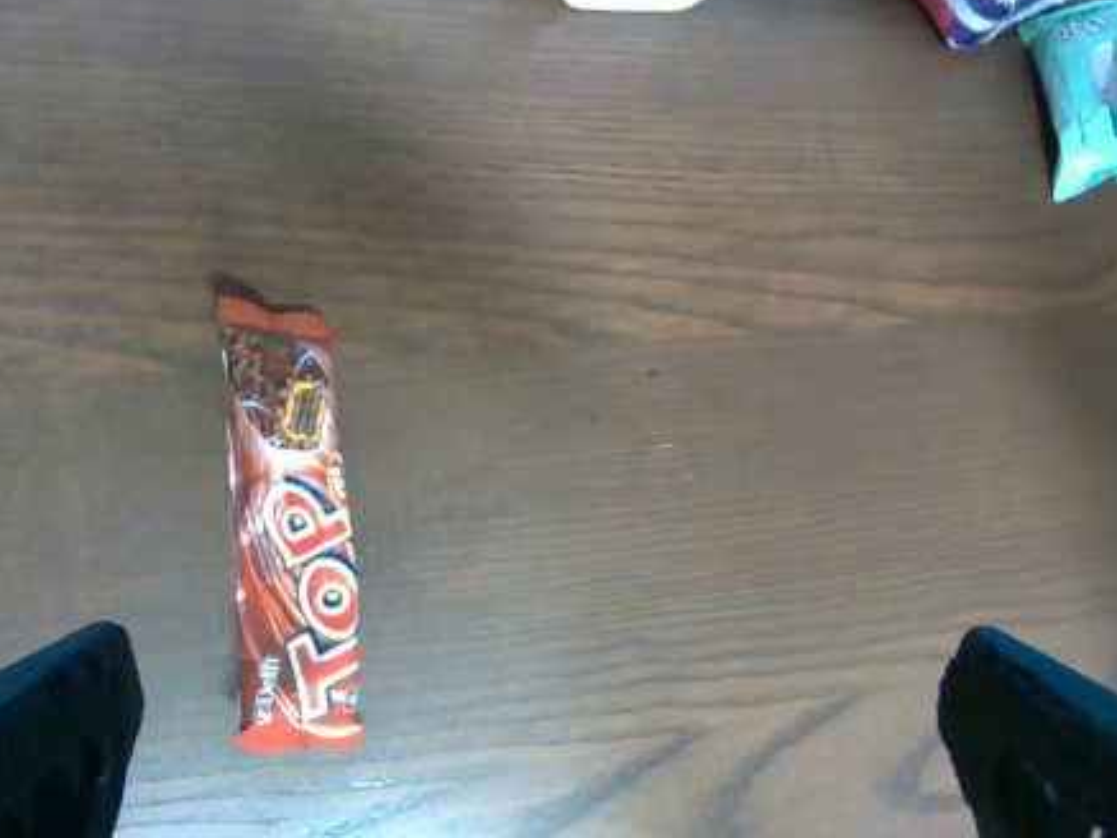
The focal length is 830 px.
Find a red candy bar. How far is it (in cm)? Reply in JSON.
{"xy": [292, 527], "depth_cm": 32.2}
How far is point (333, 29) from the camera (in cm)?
40.5
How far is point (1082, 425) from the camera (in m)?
0.467
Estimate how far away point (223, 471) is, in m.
0.342
